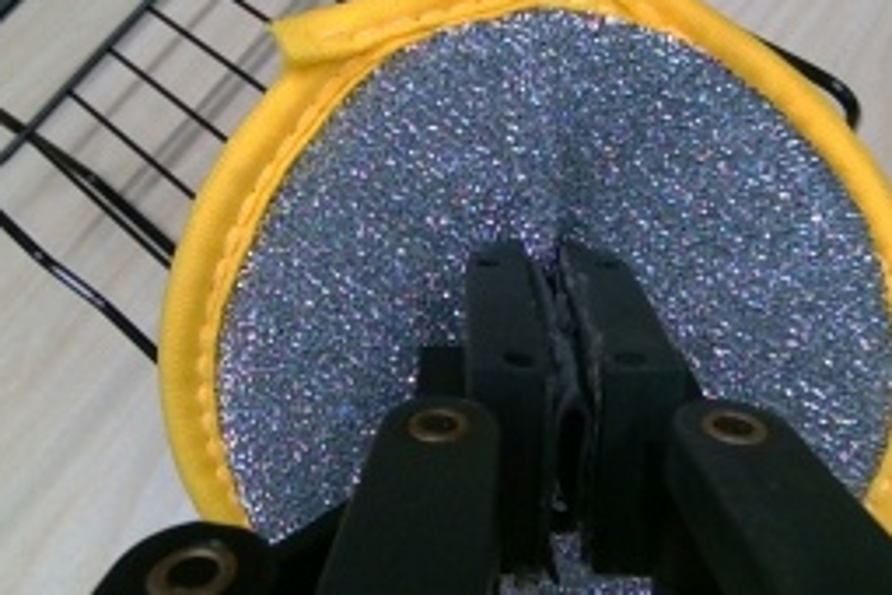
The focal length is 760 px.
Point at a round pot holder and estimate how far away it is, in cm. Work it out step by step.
Pixel: (522, 99)
Opposite edges: (201, 194), (890, 194)
Size in pixels = 890 − 201 = 689 px
Actual size ≈ 11.2 cm
Distance from the camera = focal length × actual size ÷ size in pixels = 760 × 11.2 ÷ 689 = 12.4 cm
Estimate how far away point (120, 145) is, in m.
0.26
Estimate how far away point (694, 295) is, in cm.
11.7
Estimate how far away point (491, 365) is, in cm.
8.0
